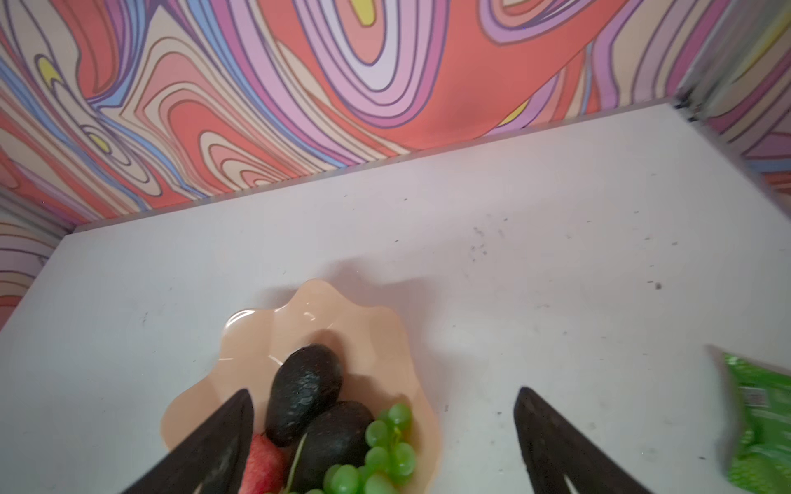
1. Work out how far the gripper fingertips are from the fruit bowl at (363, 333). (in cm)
19.6 cm.
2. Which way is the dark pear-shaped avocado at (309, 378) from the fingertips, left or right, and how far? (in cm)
Left: 6.3 cm.
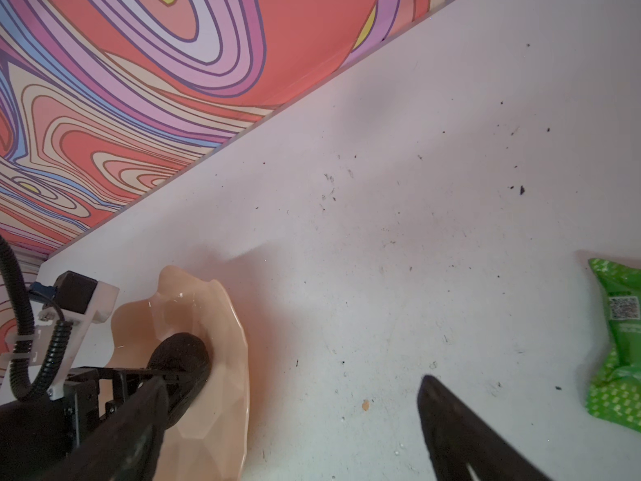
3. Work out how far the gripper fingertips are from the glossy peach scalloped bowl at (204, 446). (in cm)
25.3 cm.
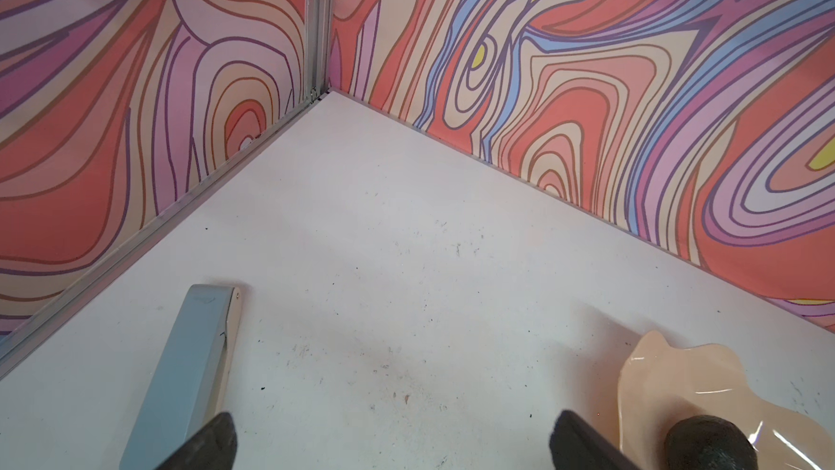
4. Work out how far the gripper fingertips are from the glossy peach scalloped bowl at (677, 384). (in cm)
42.7 cm.
